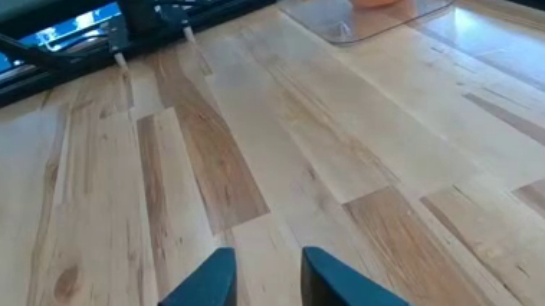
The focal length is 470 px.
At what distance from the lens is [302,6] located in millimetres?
600

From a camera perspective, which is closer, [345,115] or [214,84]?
[345,115]

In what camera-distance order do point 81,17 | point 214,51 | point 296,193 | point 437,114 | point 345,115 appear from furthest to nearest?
point 81,17 → point 214,51 → point 345,115 → point 437,114 → point 296,193

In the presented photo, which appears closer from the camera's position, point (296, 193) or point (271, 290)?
point (271, 290)

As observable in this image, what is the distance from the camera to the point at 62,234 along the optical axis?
36.2 centimetres

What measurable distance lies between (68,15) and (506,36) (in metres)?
0.874

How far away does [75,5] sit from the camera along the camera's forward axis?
3.251 ft

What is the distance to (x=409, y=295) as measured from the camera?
0.245 metres

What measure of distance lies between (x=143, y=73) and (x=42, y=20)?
518mm

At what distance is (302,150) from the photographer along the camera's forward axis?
380 mm

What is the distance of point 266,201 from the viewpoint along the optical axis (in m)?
0.336

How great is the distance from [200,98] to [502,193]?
1.048ft

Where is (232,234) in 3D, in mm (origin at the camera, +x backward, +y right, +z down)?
(-315, -28, 56)

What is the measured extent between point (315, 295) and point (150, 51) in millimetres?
653

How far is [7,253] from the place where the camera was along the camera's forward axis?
357mm

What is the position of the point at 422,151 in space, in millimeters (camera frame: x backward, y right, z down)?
(-342, 105, 0)

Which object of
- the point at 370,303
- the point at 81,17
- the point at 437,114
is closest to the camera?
the point at 370,303

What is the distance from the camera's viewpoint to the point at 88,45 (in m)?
0.705

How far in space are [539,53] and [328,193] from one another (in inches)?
9.04

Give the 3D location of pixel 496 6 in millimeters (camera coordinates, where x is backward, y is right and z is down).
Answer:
(-512, 229, -150)

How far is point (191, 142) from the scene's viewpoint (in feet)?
1.420

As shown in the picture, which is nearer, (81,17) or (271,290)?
(271,290)

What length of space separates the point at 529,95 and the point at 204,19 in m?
0.477
